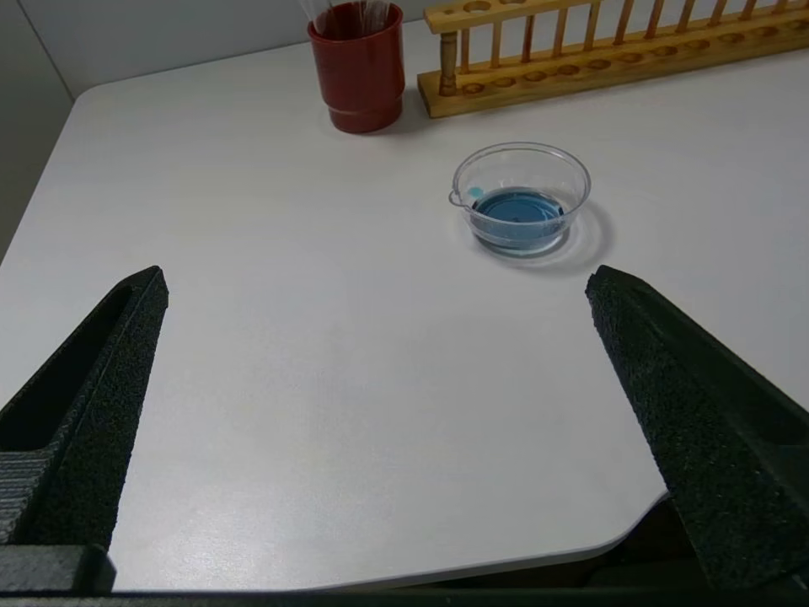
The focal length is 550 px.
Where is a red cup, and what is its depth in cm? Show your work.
Position in the image: (358, 60)
Edge pixels: (316, 69), (402, 66)
Span in the image = √((402 − 316)² + (69 − 66)²) = 86 px
True span ≈ 7.4 cm
Distance from the camera = focal length × true span / span in the image = 550 × 7.4 / 86 = 47.3 cm
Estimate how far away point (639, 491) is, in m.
0.261
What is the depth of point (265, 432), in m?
0.316
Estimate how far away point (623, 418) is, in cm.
28.6
